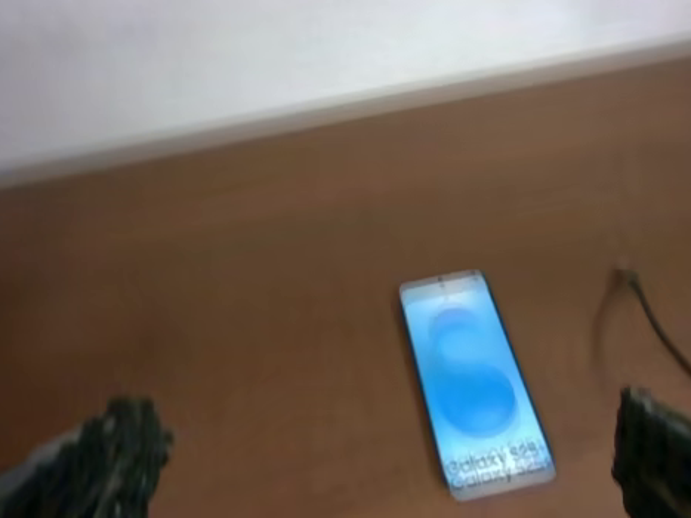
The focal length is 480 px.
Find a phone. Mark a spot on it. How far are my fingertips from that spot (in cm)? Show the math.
Where the fingertips would meet: pixel (386, 422), depth ≈ 9.5 cm
Phone: pixel (494, 450), depth ≈ 33.1 cm
Ahead = object depth − fingertip depth = 33.1 − 9.5 = 23.6 cm
Right of the fingertips ≈ 7.2 cm
Down from the fingertips ≈ 10.3 cm
Distance = √(ahead² + right² + down²) = √(23.6² + 7.2² + 10.3²) = 26.7 cm
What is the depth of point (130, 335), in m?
0.404
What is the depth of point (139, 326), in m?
0.409
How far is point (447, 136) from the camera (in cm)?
53.7
